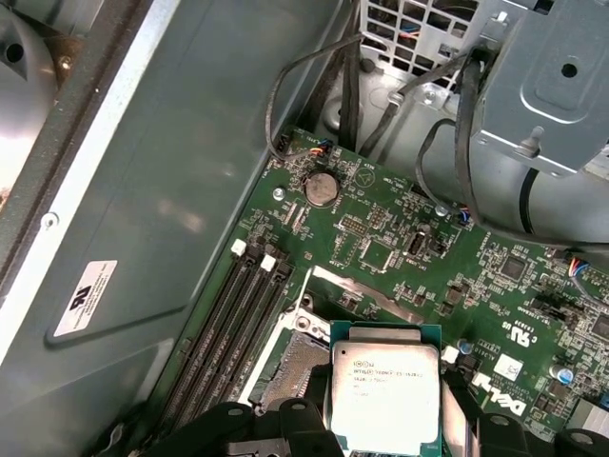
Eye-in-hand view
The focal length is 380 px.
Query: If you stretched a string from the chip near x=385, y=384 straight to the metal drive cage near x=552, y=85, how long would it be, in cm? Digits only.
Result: 13.1
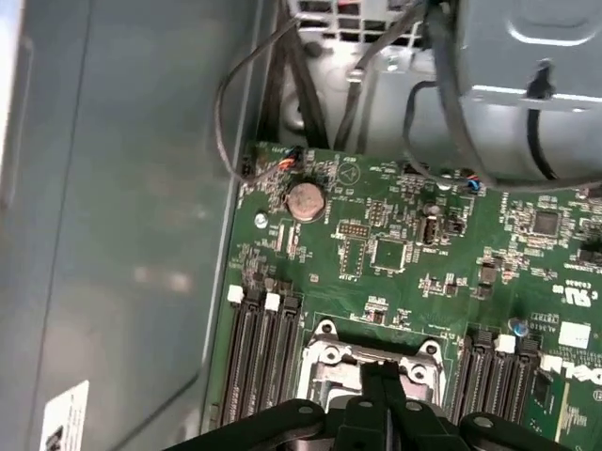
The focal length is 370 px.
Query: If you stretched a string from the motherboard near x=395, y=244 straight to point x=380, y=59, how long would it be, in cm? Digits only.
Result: 10.4
